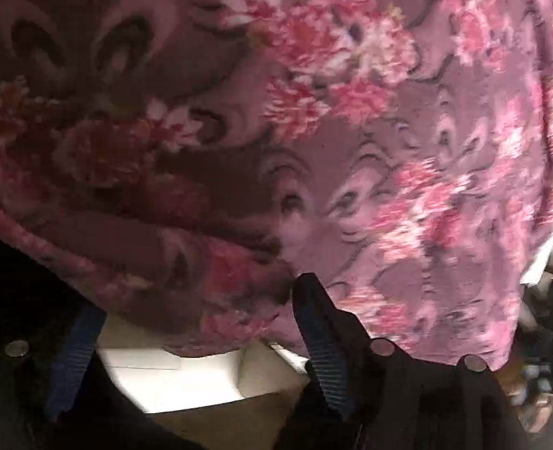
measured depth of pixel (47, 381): 59 millimeters
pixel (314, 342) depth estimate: 94 millimeters
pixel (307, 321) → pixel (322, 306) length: 6 millimeters
